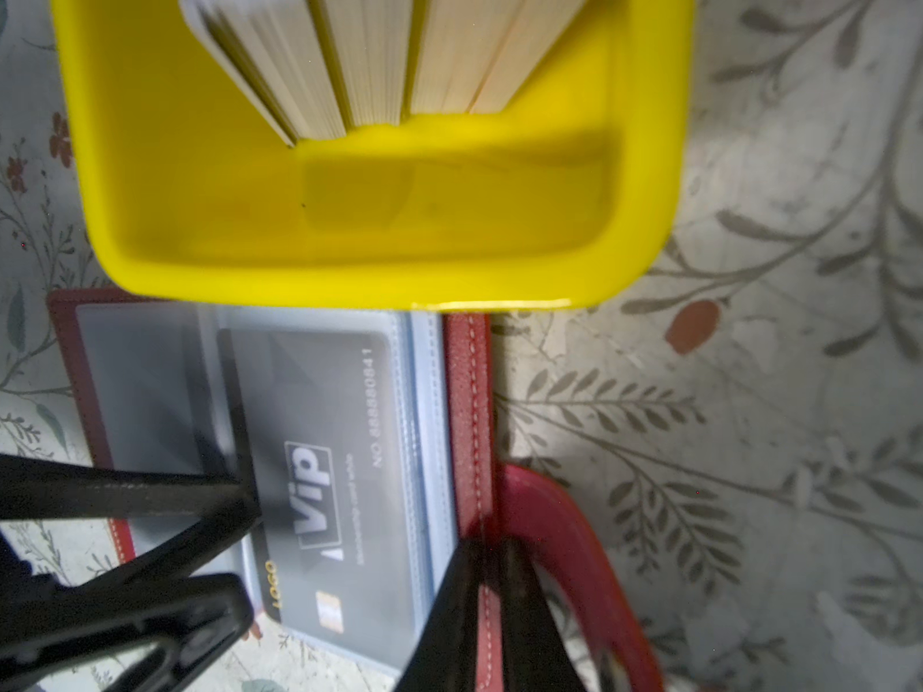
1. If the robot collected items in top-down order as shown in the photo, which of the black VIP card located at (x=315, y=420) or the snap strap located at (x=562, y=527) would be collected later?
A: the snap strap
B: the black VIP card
A
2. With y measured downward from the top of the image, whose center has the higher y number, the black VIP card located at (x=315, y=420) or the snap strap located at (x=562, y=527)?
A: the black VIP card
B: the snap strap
B
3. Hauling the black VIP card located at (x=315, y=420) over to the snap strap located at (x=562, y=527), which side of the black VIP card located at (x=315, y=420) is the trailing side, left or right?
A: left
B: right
A
